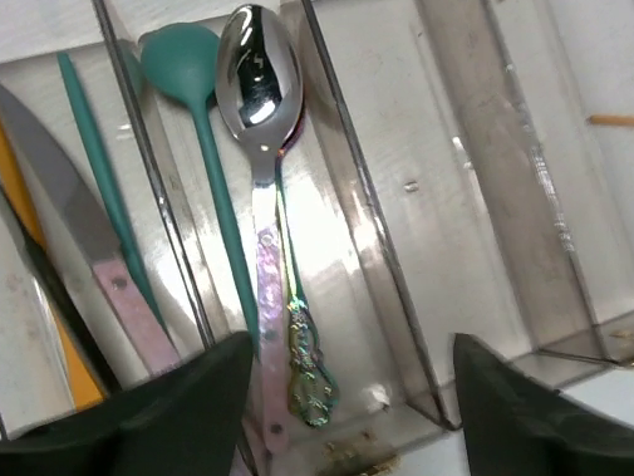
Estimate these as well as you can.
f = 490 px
Tell me the distance from the viewpoint to the silver spoon @ (x=259, y=79). No need to be exact. Approx. 9 inches.
Are the gripper and the silver spoon @ (x=259, y=79) aligned to within 1.1 inches? No.
I'm aiming for the knife @ (x=89, y=226): left or right from here? Left.
Does the teal spoon @ (x=178, y=57) lie on the left-hand or right-hand side of the gripper? Left.
how far forward must the claw go to be level with the teal spoon @ (x=178, y=57)
No need to be exact. Approx. 6 inches.
